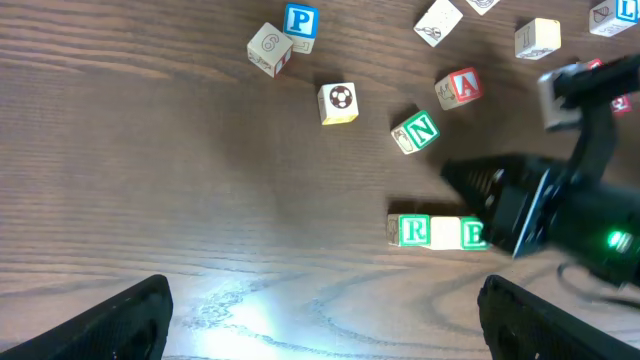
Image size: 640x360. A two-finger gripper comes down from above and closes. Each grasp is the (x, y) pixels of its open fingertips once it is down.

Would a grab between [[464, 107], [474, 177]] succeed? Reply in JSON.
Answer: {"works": false, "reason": "finger_hits_object"}

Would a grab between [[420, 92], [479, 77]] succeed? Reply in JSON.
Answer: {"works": true}

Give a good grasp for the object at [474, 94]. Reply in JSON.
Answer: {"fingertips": [[420, 101], [482, 80]]}

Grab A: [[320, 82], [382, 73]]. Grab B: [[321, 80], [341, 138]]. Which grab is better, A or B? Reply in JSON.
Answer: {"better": "B", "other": "slips"}

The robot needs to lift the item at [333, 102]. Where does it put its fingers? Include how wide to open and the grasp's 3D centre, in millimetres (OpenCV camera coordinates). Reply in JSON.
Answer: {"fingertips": [[308, 111], [360, 105]], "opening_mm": 52, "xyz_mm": [12, -71, 317]}

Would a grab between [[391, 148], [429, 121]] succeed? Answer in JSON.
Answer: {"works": true}

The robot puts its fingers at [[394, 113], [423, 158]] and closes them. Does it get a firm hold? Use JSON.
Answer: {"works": true}

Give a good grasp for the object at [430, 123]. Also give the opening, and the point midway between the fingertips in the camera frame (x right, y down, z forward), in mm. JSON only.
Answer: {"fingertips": [[393, 101], [430, 166]], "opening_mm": 75, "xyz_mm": [91, -47, 328]}

